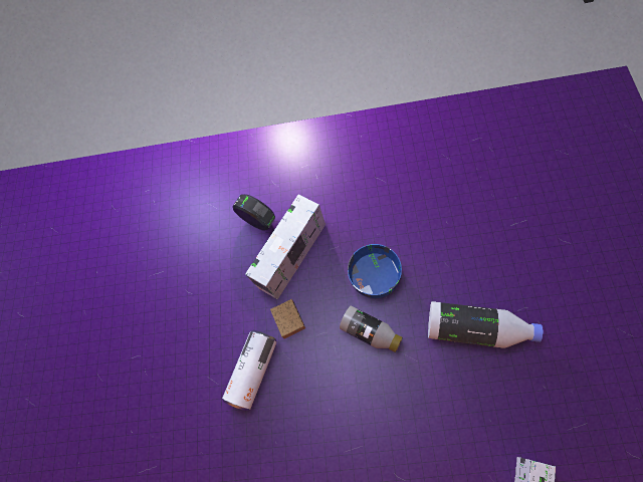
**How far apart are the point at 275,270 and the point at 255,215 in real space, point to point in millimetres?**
130 millimetres

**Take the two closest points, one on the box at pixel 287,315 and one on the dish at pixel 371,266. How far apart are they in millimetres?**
114 millimetres

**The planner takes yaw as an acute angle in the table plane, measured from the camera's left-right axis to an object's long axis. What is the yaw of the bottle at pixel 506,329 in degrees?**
9 deg

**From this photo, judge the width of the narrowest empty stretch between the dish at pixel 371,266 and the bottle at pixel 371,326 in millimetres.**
29 millimetres

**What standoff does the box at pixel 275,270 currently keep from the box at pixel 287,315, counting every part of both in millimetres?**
18 millimetres

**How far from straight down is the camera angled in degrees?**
23 deg

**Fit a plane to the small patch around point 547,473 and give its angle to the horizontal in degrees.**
0 deg

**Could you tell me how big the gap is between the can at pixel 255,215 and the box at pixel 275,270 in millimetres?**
39 millimetres

